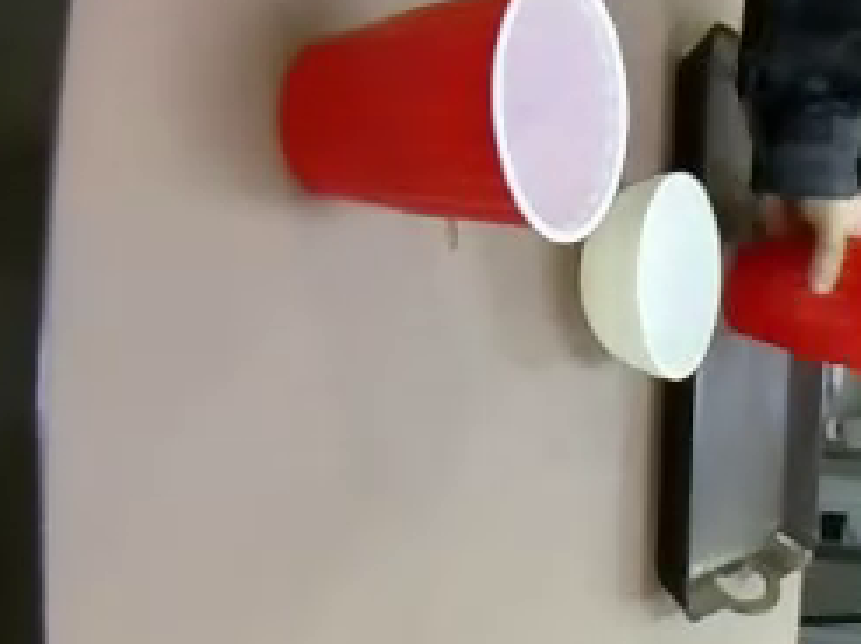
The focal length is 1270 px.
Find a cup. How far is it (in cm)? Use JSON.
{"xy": [474, 106], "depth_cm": 40.0}
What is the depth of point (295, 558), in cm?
48.8
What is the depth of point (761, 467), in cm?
98.3
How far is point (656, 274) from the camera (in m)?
0.666
